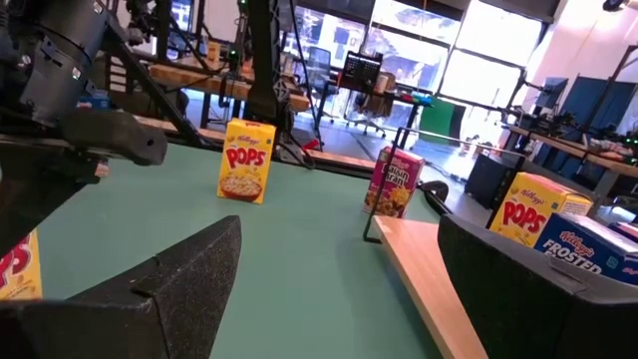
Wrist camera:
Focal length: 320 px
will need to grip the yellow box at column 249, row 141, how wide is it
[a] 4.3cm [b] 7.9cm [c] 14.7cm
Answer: b
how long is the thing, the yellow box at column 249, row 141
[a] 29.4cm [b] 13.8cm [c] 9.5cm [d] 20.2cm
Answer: b
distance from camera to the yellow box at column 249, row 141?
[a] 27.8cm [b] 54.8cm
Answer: b
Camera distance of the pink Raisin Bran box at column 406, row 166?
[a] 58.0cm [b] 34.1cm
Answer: a
